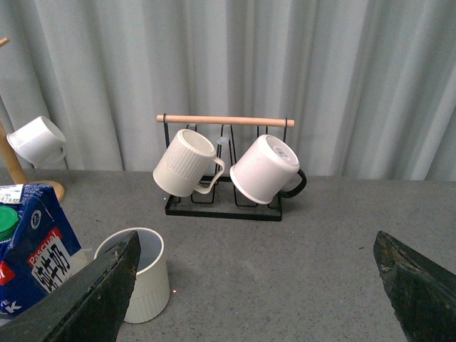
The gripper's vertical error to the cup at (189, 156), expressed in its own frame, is 13.7 cm down.
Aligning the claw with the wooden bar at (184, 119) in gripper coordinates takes 9.1 cm to the left and 10.4 cm down.
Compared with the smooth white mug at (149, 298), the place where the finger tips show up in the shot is higher.
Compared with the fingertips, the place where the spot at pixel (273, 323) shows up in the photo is lower.
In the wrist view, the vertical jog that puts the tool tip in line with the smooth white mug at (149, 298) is 23.3 cm down.
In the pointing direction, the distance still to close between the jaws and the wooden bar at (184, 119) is 42.5 cm.
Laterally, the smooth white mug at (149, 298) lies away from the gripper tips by 10.4 cm to the left.
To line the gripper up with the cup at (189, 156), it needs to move 7.3 cm to the left.
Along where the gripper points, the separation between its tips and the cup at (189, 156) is 34.0 cm.
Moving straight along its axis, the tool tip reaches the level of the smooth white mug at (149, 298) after 14.5 cm.
